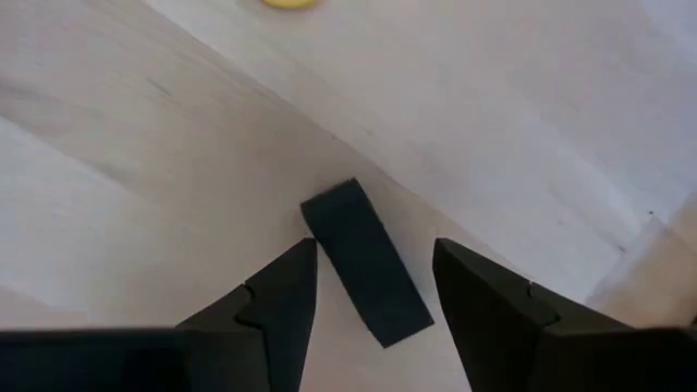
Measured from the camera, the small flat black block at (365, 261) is 11.3 cm away.
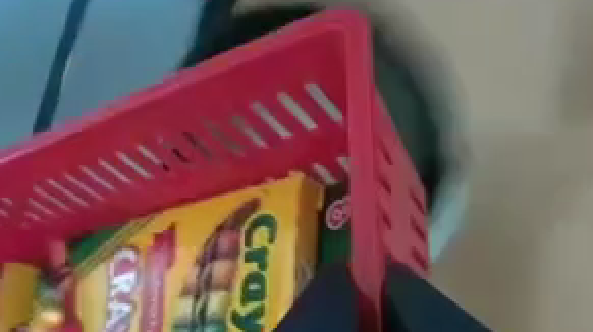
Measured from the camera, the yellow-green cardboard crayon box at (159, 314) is 16.5 cm away.
